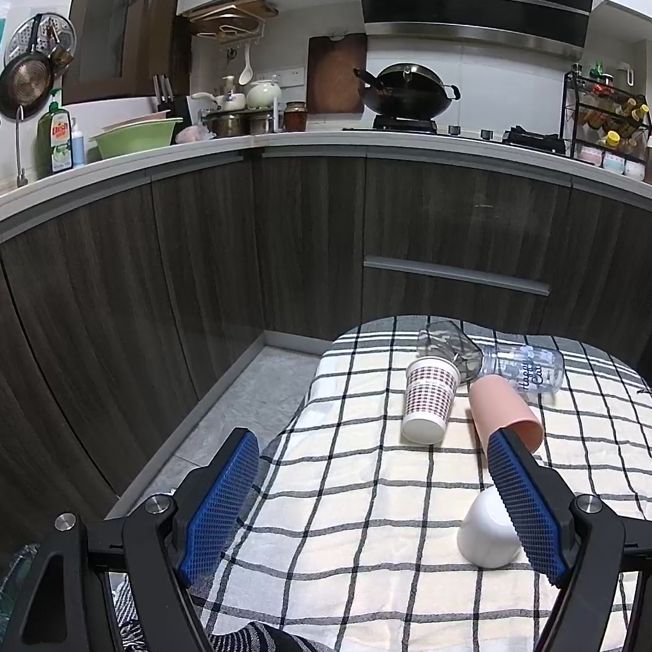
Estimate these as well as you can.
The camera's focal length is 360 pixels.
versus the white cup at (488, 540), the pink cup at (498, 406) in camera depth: farther
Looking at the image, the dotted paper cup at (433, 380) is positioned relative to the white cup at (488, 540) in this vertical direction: up.
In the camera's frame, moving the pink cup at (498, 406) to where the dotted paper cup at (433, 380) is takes 7.0 cm to the left, 2.7 cm up and 3.7 cm forward.
